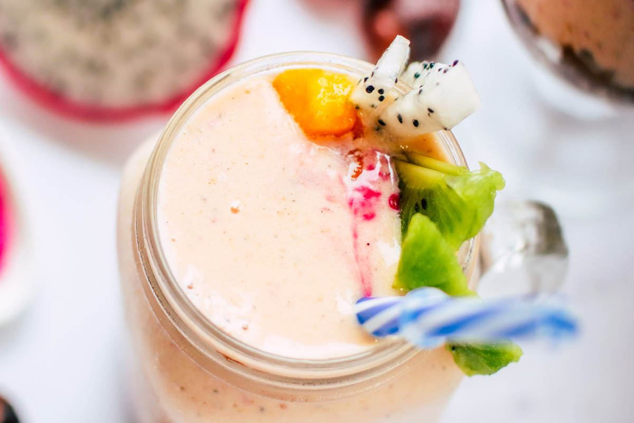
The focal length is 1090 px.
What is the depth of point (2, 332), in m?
0.33
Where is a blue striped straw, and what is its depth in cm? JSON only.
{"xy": [462, 318], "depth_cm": 19.5}
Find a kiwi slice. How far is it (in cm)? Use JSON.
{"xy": [446, 196], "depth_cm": 23.7}
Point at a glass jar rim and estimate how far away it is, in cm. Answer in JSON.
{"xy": [193, 315], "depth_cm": 23.6}
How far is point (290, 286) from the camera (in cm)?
24.3
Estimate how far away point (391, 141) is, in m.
0.26
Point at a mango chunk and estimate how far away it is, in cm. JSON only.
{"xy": [317, 101], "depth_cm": 25.4}
